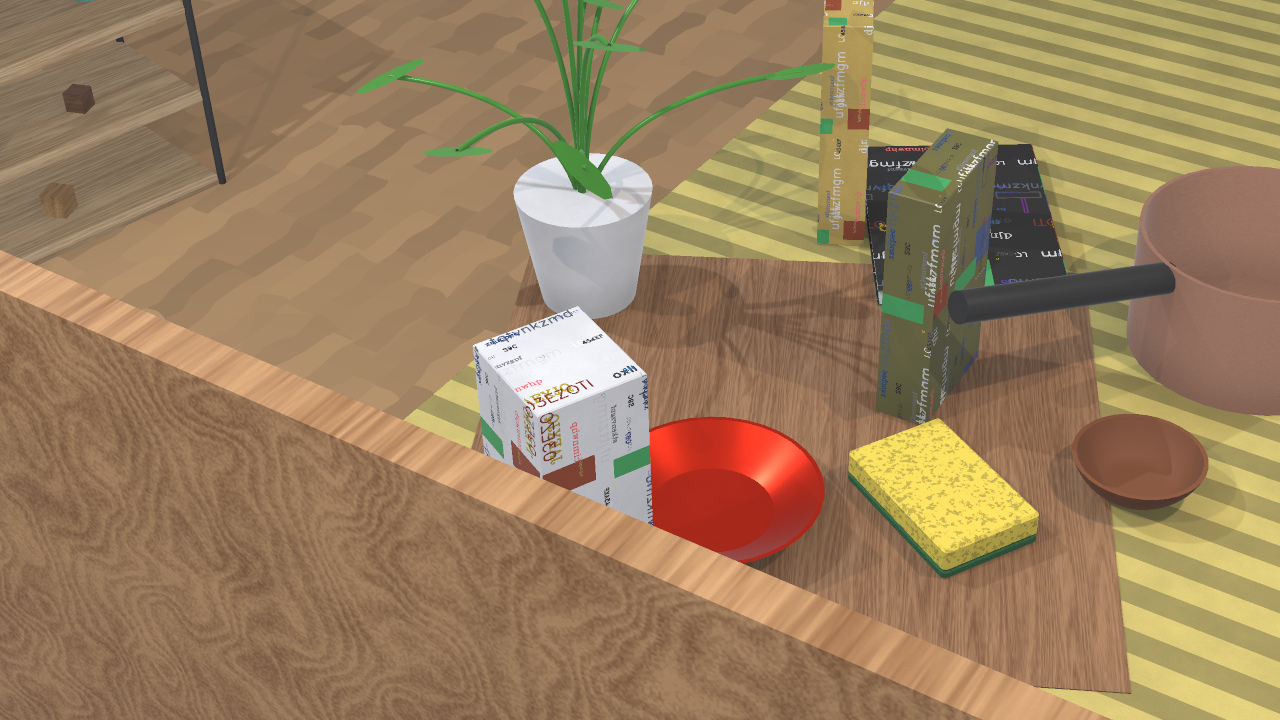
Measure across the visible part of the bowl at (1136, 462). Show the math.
Real size ≈ 8.3 cm
Edges: (1075, 462), (1208, 462)
Apparent size = 1208 - 1075 = 133 px
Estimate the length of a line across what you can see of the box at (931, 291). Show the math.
Real size ≈ 19.9 cm
Edges: (918, 424), (947, 128)
Apparent size = √((947 - 918)² + (424 - 128)²) = 297 px
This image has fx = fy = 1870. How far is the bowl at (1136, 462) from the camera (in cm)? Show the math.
Distance from the camera = focal length · real size / apparent size = 1870 · 8.3 / 133 = 116.7 cm
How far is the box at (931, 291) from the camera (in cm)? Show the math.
Distance from the camera = focal length · real size / apparent size = 1870 · 19.9 / 297 = 125.3 cm
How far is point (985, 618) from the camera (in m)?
1.12
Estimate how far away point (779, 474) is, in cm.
121.6
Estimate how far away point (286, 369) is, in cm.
241.6
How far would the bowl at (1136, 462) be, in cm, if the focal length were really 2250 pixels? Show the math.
Distance from the camera = focal length · real size / apparent size = 2250 · 8.3 / 133 = 140.4 cm
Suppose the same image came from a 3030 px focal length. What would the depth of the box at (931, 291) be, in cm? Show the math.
Distance from the camera = focal length · real size / apparent size = 3030 · 19.9 / 297 = 203.0 cm
